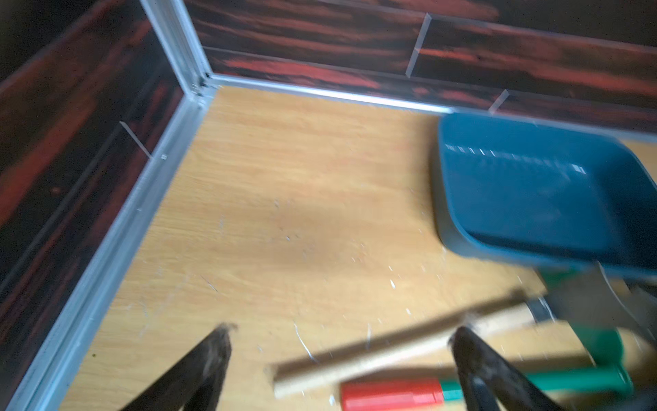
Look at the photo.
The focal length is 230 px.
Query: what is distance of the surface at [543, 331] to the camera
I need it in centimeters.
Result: I'd say 31.9 centimeters.
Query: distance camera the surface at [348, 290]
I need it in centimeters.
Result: Maybe 32.2 centimeters.
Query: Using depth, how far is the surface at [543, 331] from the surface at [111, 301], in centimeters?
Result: 58.1 centimeters or so.
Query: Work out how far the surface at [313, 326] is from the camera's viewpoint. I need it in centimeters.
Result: It's roughly 30.0 centimeters from the lens.
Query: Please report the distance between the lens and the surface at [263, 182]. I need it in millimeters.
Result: 394 millimeters.
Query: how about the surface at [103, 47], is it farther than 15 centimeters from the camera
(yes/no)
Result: Yes
